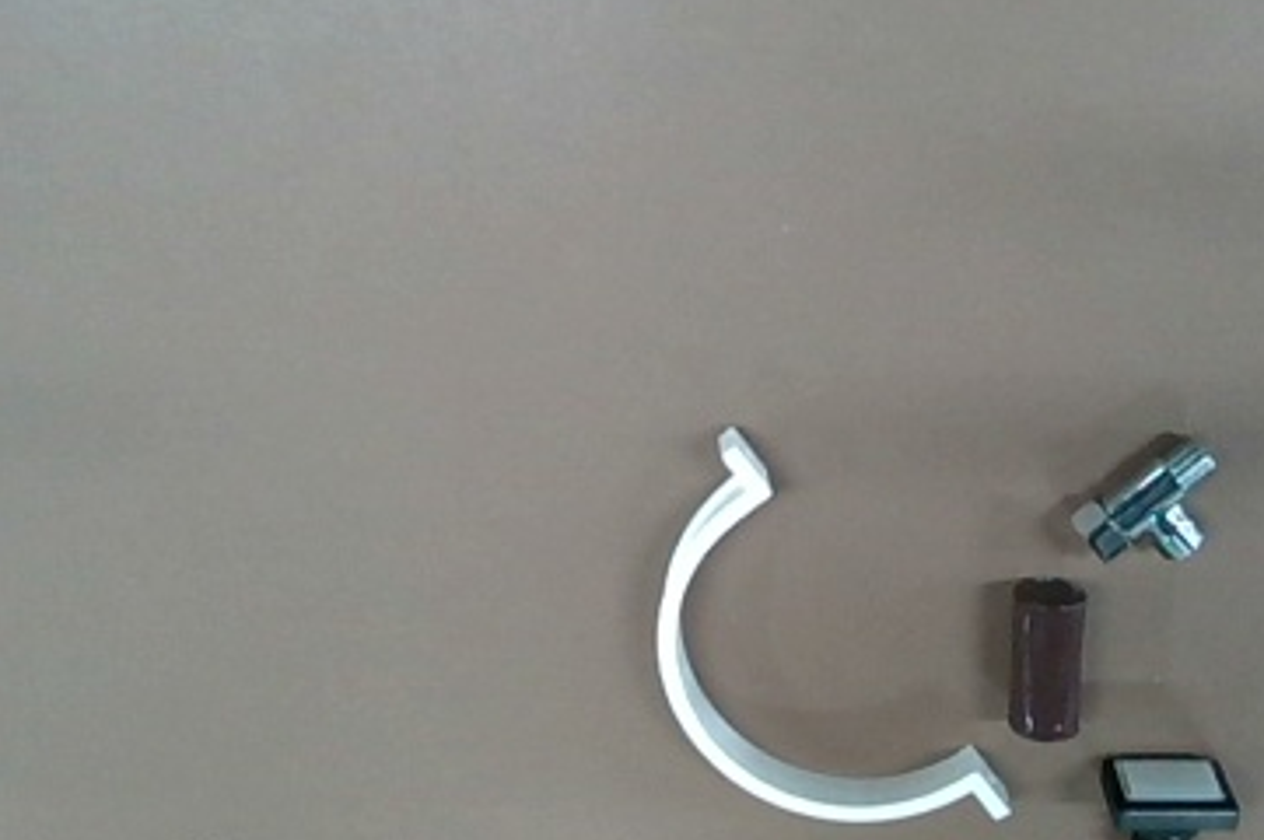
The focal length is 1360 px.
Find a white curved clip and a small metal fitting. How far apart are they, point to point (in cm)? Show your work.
White curved clip: at (789, 789), depth: about 57.3 cm
Small metal fitting: at (1139, 509), depth: about 53.2 cm
Gap across the image: about 18.2 cm
Depth gap = 57.3 - 53.2 = 4.1 cm
Total distance = sqrt(gap across the image^2 + depth gap^2) = sqrt(18.2^2 + 4.1^2) = 18.7 cm
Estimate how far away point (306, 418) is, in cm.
55.5
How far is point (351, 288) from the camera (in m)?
0.539
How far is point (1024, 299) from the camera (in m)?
0.529
